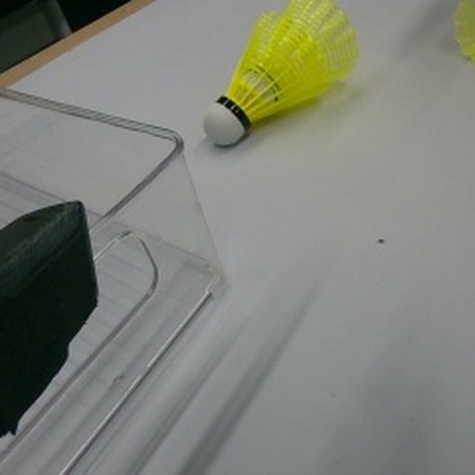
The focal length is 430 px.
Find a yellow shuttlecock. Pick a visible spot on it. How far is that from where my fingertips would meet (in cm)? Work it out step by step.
Where the fingertips would meet: pixel (306, 262), depth ≈ 11.2 cm
Yellow shuttlecock: pixel (299, 54), depth ≈ 26.6 cm
Ahead = object depth - fingertip depth = 26.6 - 11.2 = 15.4 cm
Right of the fingertips ≈ 1.1 cm
Down from the fingertips ≈ -12.0 cm
Straight-line distance = √(ahead² + right² + down²) = √(15.4² + 1.1² + (-12.0)²) = 19.6 cm
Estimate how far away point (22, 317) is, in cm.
6.7
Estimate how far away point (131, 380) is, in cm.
17.1
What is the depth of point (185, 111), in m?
0.32
